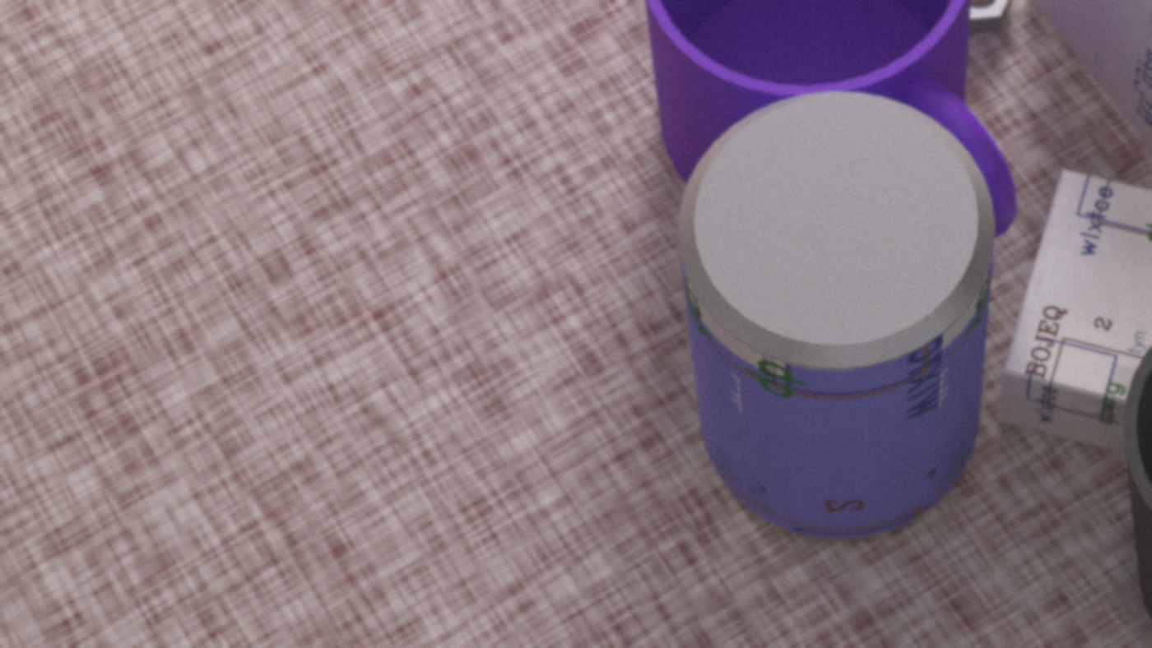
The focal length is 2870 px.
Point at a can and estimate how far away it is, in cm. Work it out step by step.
Location: (838, 311)
Endpoints: (690, 331), (989, 298)
Span in pixels = sqrt((989 - 690)**2 + (331 - 298)**2) = 301 px
True span ~ 7.2 cm
Distance = focal length * true span / span in pixels = 2870 * 7.2 / 301 = 68.7 cm
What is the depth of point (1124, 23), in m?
0.767
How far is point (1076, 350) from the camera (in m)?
0.736
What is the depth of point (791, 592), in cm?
74.6
